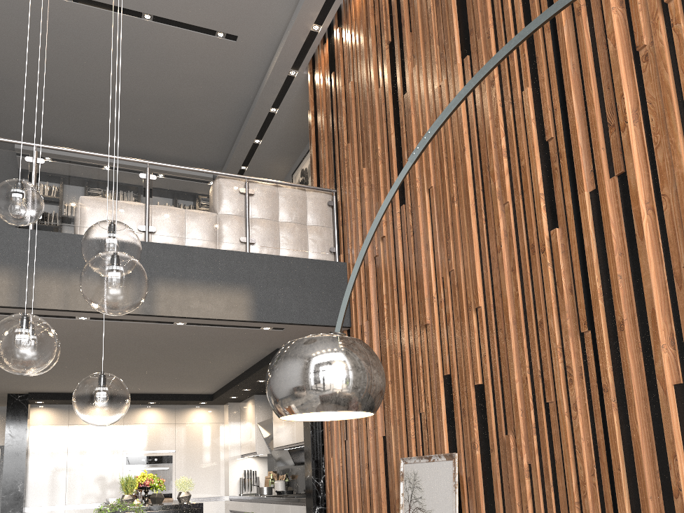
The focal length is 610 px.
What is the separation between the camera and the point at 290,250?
556cm

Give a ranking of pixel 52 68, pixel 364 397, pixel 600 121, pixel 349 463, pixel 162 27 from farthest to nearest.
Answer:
1. pixel 52 68
2. pixel 162 27
3. pixel 349 463
4. pixel 600 121
5. pixel 364 397

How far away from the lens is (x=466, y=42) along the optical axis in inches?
166

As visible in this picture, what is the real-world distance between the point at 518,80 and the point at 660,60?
3.26 feet

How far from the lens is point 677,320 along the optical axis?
2.45m

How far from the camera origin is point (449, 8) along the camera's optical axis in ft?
14.4

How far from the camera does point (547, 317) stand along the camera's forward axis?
3152mm

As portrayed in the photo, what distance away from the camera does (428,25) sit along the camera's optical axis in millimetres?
4716

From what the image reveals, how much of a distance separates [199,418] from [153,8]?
18.2ft

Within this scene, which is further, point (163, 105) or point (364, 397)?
point (163, 105)

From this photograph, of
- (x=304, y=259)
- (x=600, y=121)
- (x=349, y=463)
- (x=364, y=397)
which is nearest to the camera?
(x=364, y=397)

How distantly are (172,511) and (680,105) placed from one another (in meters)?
5.34

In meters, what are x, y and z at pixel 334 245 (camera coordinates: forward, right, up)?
(5.79, -0.07, 0.10)

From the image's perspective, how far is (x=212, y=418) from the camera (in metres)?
9.25

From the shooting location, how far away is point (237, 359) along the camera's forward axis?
21.5 feet

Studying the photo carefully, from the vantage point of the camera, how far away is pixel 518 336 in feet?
10.9

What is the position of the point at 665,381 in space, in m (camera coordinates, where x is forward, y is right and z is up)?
(2.41, 1.30, -0.50)

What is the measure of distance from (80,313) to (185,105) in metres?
4.07

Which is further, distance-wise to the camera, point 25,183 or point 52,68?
point 52,68

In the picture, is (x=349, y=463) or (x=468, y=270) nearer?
(x=468, y=270)

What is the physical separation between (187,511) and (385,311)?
2967 millimetres

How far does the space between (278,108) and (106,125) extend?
2.36 m

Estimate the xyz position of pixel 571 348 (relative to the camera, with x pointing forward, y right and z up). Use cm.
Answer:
(293, 111, -44)
